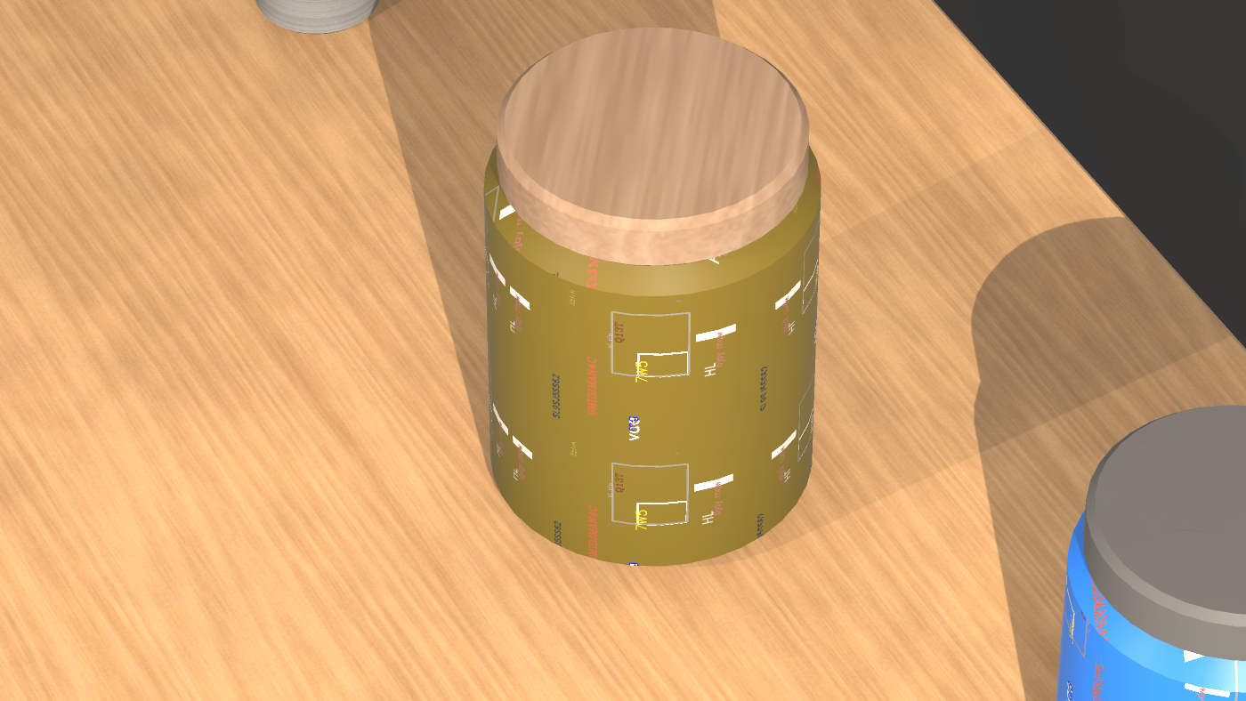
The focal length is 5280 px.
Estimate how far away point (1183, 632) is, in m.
1.194
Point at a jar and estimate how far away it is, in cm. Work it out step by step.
Pixel: (651, 296)
Edges: (652, 28), (652, 565)
Apparent size = 565 - 28 = 537 px
Real size ≈ 13.6 cm
Depth = focal length * real size / apparent size = 5280 * 13.6 / 537 = 133.7 cm
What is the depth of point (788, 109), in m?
1.297
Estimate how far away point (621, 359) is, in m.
1.292
